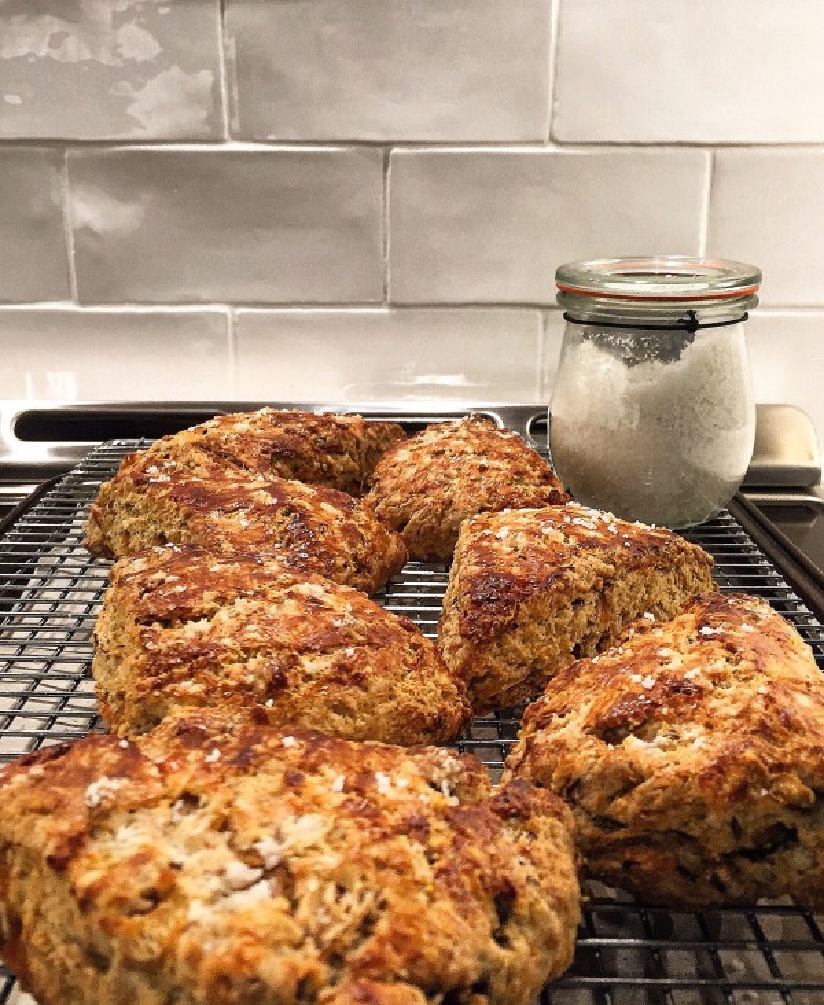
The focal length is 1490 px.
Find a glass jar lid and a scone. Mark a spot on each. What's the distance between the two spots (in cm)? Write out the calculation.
Glass jar lid: pixel (659, 280), depth ≈ 53.7 cm
Scone: pixel (265, 650), depth ≈ 42.9 cm
Gap across the image ≈ 18.0 cm
Depth gap = 53.7 − 42.9 = 10.8 cm
Total distance = √(gap across the image² + depth gap²) = √(18.0² + 10.8²) = 21.0 cm
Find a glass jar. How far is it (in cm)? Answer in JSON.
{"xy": [654, 386], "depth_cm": 53.9}
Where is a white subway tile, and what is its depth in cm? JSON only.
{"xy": [228, 224], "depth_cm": 64.6}
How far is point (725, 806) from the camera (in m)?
0.380
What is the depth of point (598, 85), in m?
0.622
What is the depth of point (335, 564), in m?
0.495
